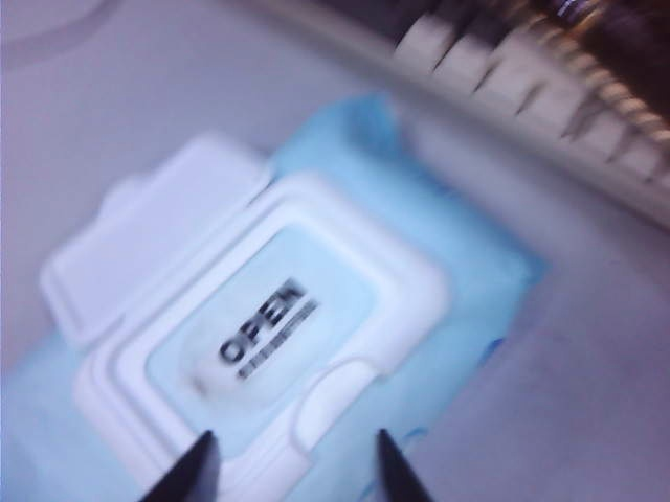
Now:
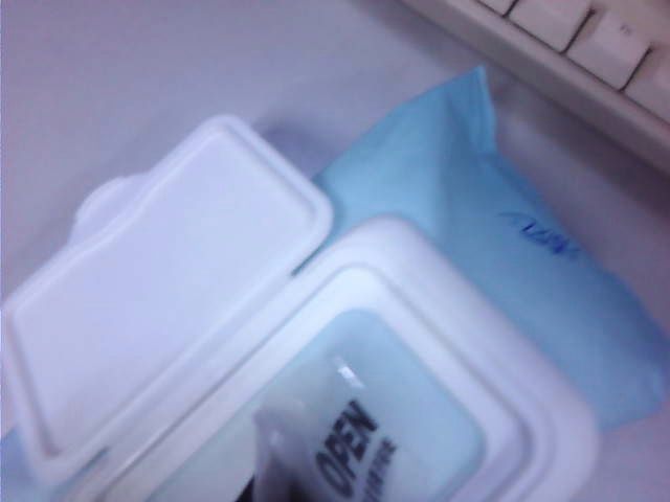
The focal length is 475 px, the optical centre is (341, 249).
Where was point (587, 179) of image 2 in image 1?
[506, 193]
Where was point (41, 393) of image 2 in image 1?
[82, 298]
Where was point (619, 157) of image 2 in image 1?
[531, 178]
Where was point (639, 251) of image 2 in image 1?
[550, 246]
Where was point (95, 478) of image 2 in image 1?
[114, 334]
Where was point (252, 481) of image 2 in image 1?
on the gripper
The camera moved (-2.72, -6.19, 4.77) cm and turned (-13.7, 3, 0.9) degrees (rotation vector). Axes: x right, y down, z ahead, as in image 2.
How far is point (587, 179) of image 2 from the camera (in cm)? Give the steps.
In image 1: (506, 193)
Lens distortion: small
Corrected for the turn = (506, 193) rotated by (13.7, -3, -0.9) degrees = (486, 72)
Parallax in y = 72 - 179 = -107 px
Pixels from centre = 72 - 249 = -177 px
Depth = (focal length * move down - pixels from centre * move ahead) / parallax = (475 * (-6.19) - (-177) * 4.77) / (-107) = (-2940.25 - (-844.29)) / (-107) = -2095.96 / (-107) = 19.6 cm
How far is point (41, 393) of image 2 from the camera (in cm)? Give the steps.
In image 1: (82, 298)
Lens distortion: small
Corrected for the turn = (82, 298) rotated by (13.7, -3, -0.9) degrees = (48, 188)
Parallax in y = 188 - 393 = -205 px
Pixels from centre = 188 - 249 = -61 px
Depth = (focal length * move down - pixels from centre * move ahead) / parallax = (475 * (-6.19) - (-61) * 4.77) / (-205) = (-2940.25 - (-290.97)) / (-205) = -2649.28 / (-205) = 12.9 cm
